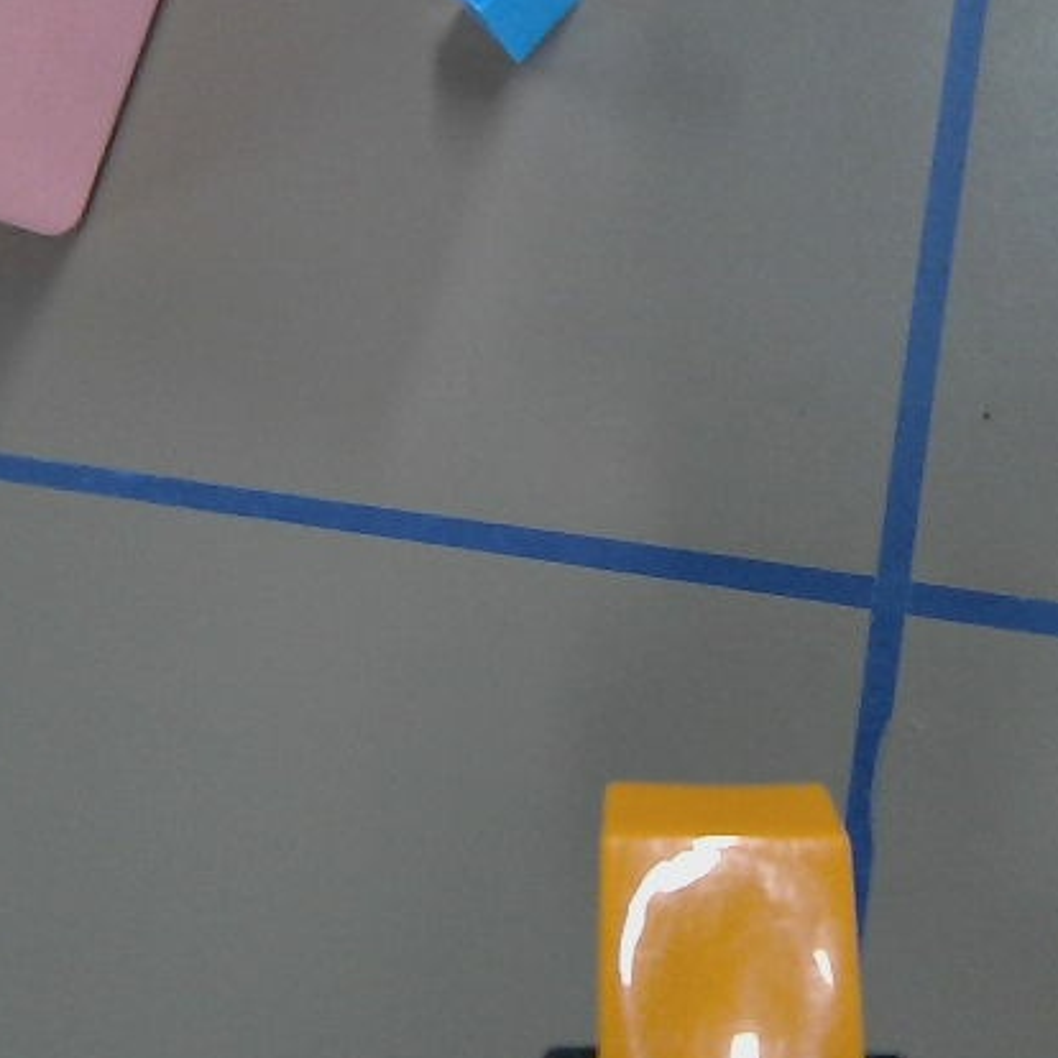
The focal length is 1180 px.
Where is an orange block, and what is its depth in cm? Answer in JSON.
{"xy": [724, 931], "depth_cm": 14.7}
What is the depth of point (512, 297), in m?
0.391
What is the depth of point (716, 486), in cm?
36.9
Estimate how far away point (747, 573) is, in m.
0.364
